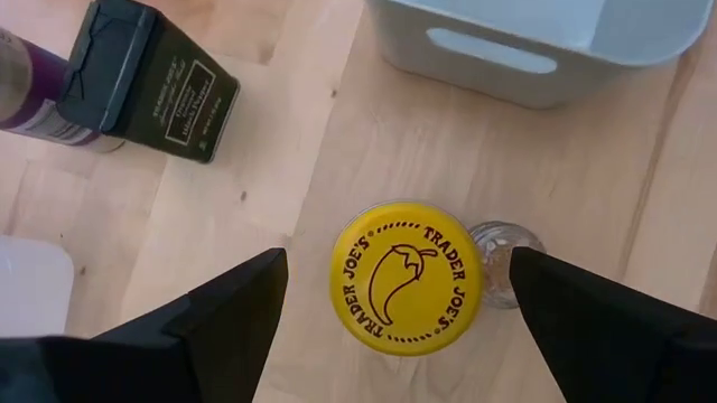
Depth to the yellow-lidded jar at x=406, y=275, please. About 10.9 centimeters.
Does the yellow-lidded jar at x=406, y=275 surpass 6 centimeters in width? no
